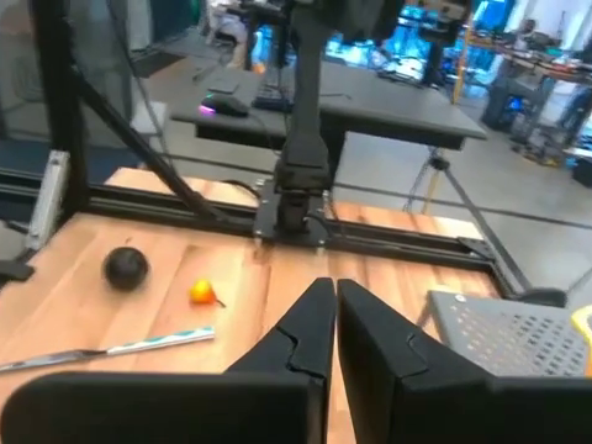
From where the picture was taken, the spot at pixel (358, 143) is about 377 centimetres away.
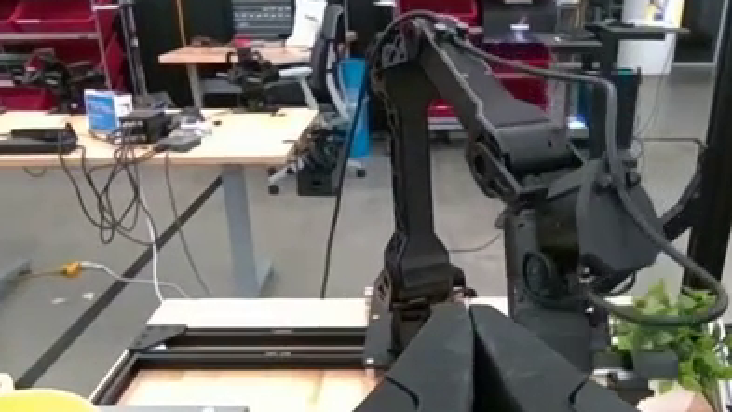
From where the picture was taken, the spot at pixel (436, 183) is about 405 centimetres away.
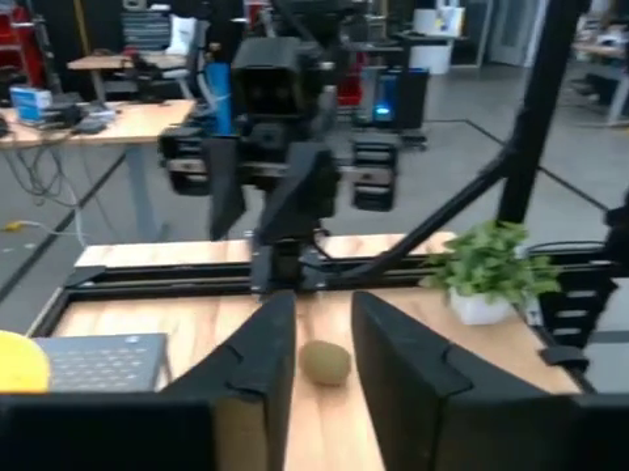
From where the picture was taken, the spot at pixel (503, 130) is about 450 centimetres away.
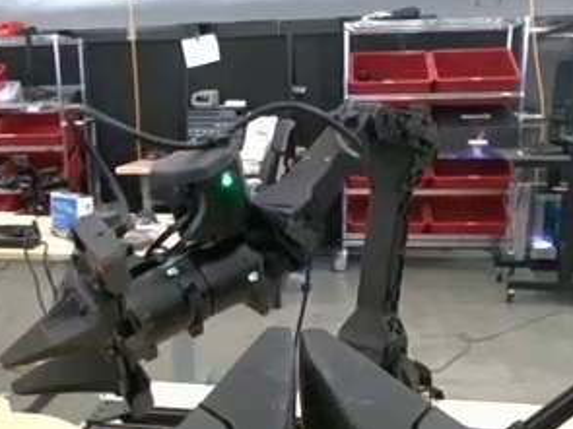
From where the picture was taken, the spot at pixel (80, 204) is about 232 centimetres away.
